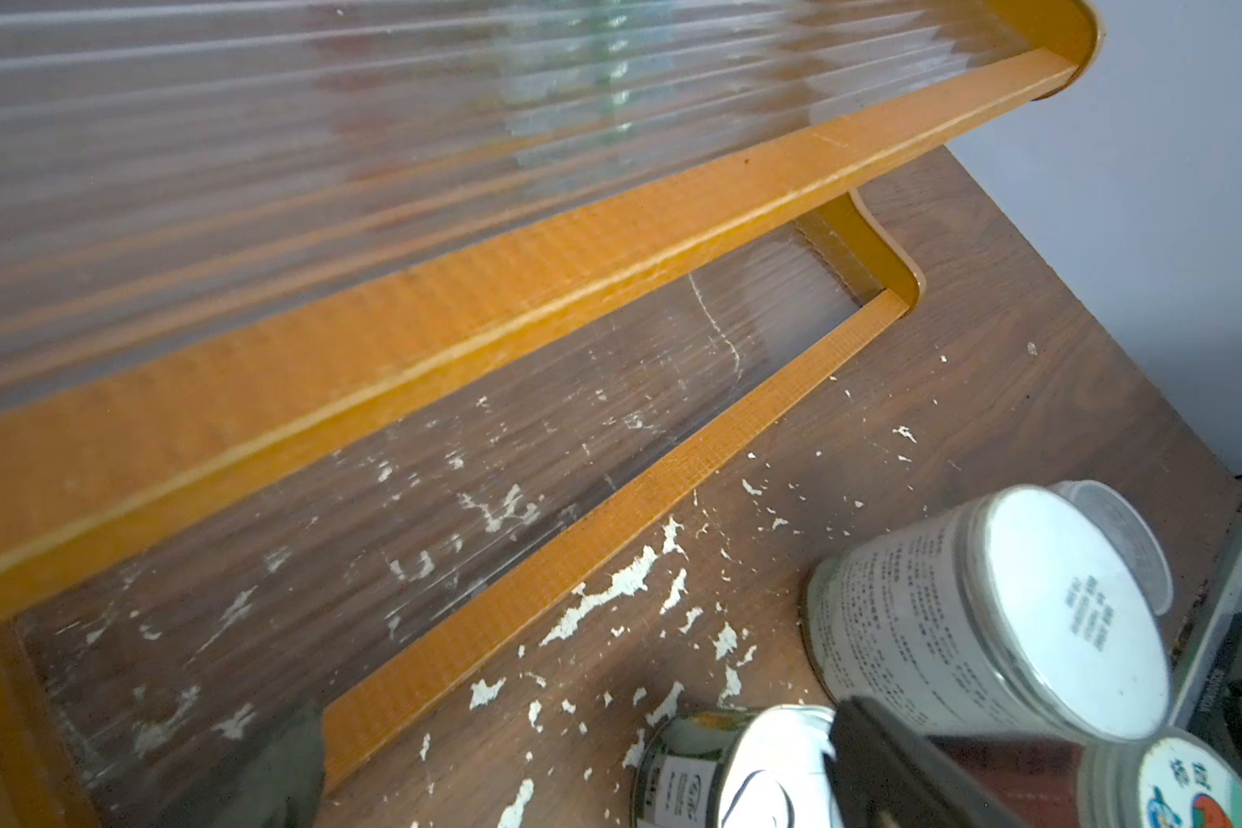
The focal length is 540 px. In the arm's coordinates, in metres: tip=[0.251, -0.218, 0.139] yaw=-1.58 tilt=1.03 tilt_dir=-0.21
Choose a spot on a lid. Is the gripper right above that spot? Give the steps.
Lid: pixel (1064, 598)
Going straight down, the gripper lands at: (463, 739)
Offset right in the image: about 0.197 m
Offset up in the image: about 0.040 m
Image right, in the arm's axes = (cos(yaw), sin(yaw)) = (cos(-1.58), sin(-1.58)) = (-0.009, -1.000)
Image up, in the arm's axes = (-sin(yaw), cos(yaw)) = (1.000, -0.009)
Move = offset right * image right + offset up * image up = 0.197 * (-0.009, -1.000) + 0.040 * (1.000, -0.009) = (0.038, -0.197) m
New position = tip + move = (0.251, -0.218) + (0.038, -0.197) = (0.289, -0.415) m
Length of the move = sqrt(0.038^2 + (-0.197)^2) = 0.201 m
Lined up (within 0.02 m)? 0.201 >= 0.02, so no
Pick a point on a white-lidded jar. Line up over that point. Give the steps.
White-lidded jar: pixel (979, 618)
Going straight down, the gripper lands at: (463, 739)
Offset right in the image: about 0.165 m
Offset up in the image: about 0.034 m
Image right, in the arm's axes = (cos(yaw), sin(yaw)) = (cos(-1.58), sin(-1.58)) = (-0.009, -1.000)
Image up, in the arm's axes = (-sin(yaw), cos(yaw)) = (1.000, -0.009)
Move = offset right * image right + offset up * image up = 0.165 * (-0.009, -1.000) + 0.034 * (1.000, -0.009) = (0.033, -0.165) m
New position = tip + move = (0.251, -0.218) + (0.033, -0.165) = (0.284, -0.383) m
Length of the move = sqrt(0.033^2 + (-0.165)^2) = 0.168 m
Lined up before the move (within 0.02 m)? 0.168 >= 0.02, so no
